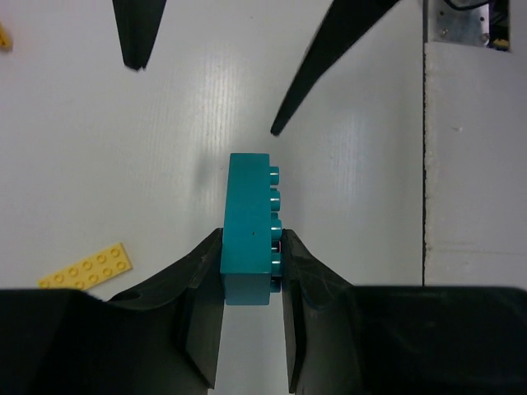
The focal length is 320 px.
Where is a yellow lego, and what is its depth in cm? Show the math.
Location: (110, 262)
Endpoints: (79, 262), (90, 287)
Size in pixels = √((90 - 79)² + (287 - 262)²) = 27 px
Physical size ≈ 3.1 cm
Depth = focal length × physical size / size in pixels = 320 × 3.1 / 27 = 36.7 cm
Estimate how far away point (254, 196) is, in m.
0.14
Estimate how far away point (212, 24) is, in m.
0.41
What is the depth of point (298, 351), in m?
0.06
